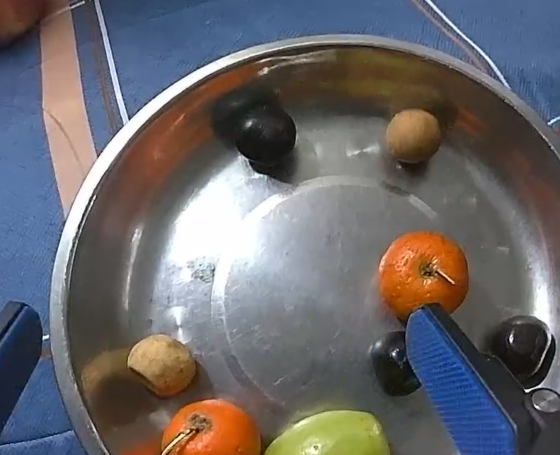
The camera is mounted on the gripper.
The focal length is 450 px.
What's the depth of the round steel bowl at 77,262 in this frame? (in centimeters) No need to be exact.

~17 centimeters

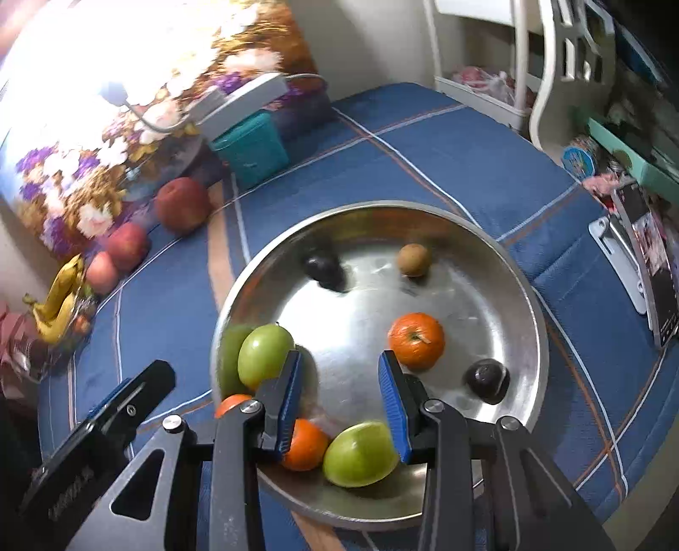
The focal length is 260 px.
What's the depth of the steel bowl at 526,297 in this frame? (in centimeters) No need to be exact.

~14 centimeters

